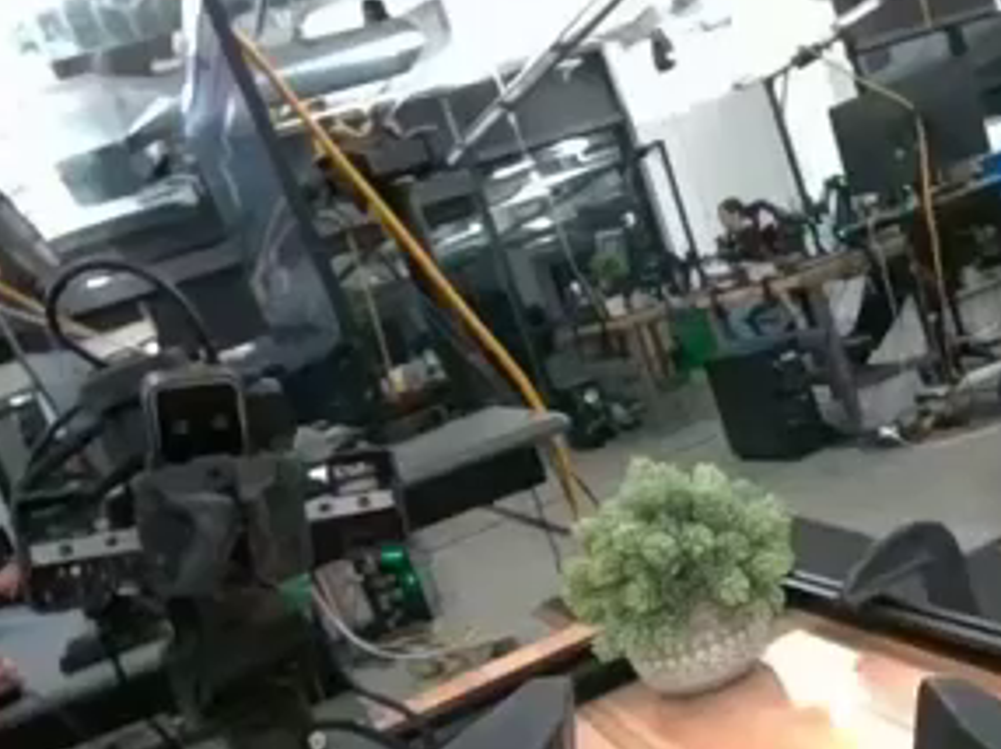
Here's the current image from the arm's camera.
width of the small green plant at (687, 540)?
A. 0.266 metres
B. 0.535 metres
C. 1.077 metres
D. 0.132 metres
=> D. 0.132 metres
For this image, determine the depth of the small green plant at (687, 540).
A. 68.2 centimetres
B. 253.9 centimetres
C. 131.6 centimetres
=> A. 68.2 centimetres
